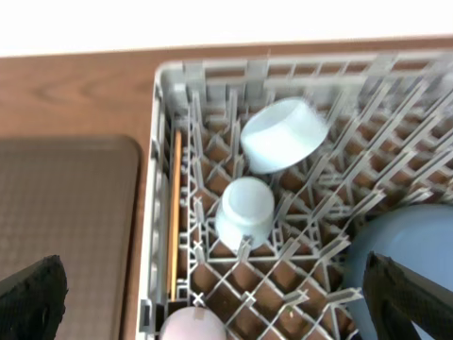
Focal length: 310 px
Question: Do you know how far the fingertips are from the white bowl located at (284, 132), in centimetres? Number only.
Answer: 29.7

